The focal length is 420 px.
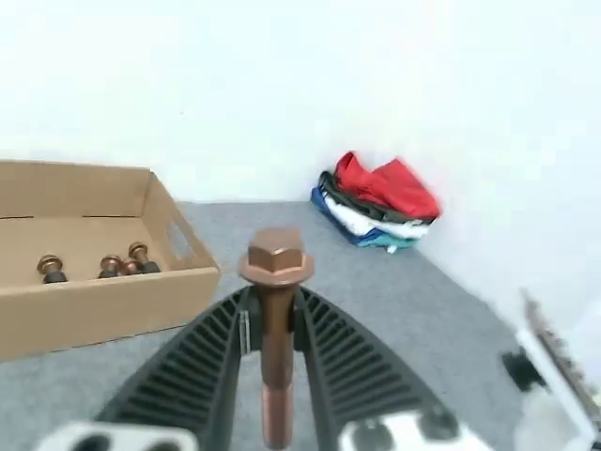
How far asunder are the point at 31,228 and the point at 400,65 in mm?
592

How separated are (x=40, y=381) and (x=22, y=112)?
0.887 ft

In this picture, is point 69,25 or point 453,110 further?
point 453,110

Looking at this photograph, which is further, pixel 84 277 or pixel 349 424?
pixel 84 277

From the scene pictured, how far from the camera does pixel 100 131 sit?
481mm

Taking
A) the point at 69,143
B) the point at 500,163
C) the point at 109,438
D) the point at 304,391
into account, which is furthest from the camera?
the point at 500,163

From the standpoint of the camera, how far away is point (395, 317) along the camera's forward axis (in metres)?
0.558

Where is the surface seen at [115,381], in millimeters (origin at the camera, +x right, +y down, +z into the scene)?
(-142, 121, 330)

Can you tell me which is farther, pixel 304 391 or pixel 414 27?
pixel 414 27

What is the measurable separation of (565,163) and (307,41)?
395 millimetres

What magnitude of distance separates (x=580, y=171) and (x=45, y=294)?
2.095 ft

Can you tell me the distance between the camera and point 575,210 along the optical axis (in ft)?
1.929

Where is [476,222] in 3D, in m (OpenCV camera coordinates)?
(0.289, -0.005, 0.693)

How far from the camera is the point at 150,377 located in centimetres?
8.7

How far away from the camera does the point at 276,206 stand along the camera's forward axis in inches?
27.65

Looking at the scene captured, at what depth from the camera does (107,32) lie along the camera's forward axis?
428 millimetres

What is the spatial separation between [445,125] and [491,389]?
42.5 cm

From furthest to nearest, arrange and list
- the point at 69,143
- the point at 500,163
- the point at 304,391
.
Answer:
1. the point at 500,163
2. the point at 69,143
3. the point at 304,391

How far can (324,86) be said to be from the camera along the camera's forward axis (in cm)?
64.1

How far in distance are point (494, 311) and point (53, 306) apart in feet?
2.030

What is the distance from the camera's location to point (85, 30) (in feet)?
1.364

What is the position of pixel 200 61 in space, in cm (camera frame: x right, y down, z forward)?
(-11.7, -19.4, 50.3)

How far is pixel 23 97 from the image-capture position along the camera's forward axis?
417 millimetres
